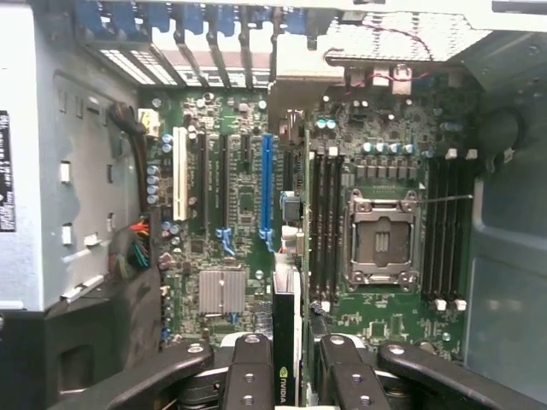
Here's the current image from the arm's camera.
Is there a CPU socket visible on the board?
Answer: Yes, a CPU socket with a metal frame is visible on the right side of the board.
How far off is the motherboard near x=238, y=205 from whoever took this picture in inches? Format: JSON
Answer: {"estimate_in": 12.9}
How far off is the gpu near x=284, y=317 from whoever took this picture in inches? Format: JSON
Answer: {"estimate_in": 4.7}
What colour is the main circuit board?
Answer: The main circuit board is green.
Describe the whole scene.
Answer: The photo looks into an open computer case with a large motherboard inside, which has expansion slots on the left and a CPU socket between banks of memory slots on the right. A dark gripper reaches in from the bottom, with a narrow card marked NVIDIA at its centre. Grey metal panels stand on both sides of the case.
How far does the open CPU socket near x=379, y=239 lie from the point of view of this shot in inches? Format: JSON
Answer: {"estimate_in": 13.1}
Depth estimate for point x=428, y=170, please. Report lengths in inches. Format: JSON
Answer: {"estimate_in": 13.0}
